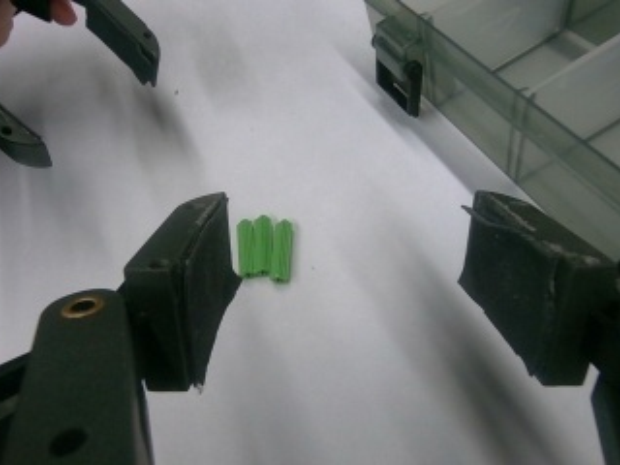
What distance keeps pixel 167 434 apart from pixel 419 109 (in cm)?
15.6

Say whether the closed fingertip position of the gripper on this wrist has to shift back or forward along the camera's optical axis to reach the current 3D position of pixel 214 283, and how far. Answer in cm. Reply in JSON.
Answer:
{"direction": "back", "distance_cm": 2.1}

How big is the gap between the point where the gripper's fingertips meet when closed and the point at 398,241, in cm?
4.2

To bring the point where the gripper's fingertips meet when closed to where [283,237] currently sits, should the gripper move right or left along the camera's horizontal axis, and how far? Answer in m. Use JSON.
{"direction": "left", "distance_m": 0.021}

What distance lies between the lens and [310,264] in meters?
0.156

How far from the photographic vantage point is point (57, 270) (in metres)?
0.201

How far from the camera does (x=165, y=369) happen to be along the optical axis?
77 mm

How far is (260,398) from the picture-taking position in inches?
5.42

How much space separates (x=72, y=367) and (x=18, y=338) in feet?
0.540

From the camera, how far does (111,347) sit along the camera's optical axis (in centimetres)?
6.1

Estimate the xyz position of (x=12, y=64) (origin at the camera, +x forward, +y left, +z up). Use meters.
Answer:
(0.330, 0.231, 0.130)

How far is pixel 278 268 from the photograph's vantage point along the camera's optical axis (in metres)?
0.154

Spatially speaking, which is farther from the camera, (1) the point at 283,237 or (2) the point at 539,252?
(1) the point at 283,237

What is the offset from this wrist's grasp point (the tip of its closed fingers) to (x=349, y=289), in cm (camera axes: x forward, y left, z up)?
(3.4, -0.3, -1.3)

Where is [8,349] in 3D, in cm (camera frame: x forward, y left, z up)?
(18.7, 13.2, -5.2)

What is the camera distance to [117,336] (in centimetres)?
6.4

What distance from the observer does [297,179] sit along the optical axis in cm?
17.8

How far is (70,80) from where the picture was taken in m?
0.288

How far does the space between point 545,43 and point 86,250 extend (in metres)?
0.223

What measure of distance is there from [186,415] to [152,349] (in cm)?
8.0

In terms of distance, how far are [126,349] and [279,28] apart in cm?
22.2

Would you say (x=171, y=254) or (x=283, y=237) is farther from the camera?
(x=283, y=237)

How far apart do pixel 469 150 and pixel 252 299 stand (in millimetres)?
99

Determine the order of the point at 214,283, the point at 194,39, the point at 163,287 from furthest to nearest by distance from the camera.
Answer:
the point at 194,39
the point at 214,283
the point at 163,287

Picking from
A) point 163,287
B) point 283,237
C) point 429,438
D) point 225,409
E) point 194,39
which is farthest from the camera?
point 194,39

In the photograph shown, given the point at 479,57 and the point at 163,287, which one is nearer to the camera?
the point at 163,287

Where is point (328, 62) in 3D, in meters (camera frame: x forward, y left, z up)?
(0.209, -0.009, 0.085)
